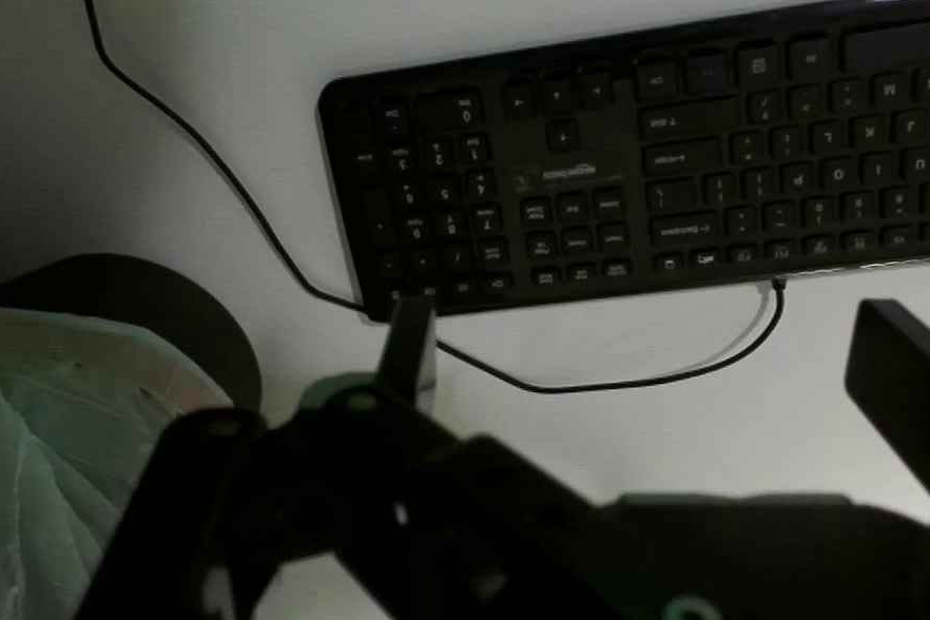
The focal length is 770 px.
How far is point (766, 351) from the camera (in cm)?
44.8
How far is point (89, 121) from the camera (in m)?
0.424
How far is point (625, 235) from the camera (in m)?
0.400
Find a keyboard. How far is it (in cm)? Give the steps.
Position in the image: (914, 123)
Edges: (737, 16), (776, 274)
Size in pixels = √((776 - 737)² + (274 - 16)²) = 261 px
Physical size ≈ 13.2 cm
Depth = focal length · physical size / size in pixels = 770 · 13.2 / 261 = 38.9 cm
